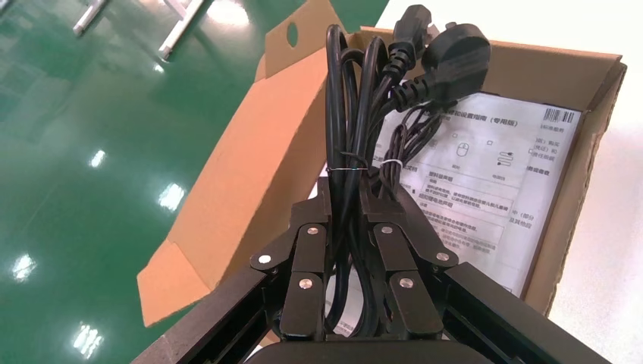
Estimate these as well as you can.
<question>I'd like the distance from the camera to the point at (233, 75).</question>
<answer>1.63 m</answer>
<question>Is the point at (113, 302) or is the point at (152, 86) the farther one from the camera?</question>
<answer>the point at (152, 86)</answer>
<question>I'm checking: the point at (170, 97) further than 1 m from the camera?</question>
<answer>yes</answer>
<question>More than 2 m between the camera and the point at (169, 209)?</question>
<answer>no</answer>
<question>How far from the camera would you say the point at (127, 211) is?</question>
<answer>1.51 m</answer>
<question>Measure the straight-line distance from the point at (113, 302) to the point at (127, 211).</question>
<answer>0.40 m</answer>
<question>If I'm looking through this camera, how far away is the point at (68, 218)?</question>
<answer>1.59 m</answer>
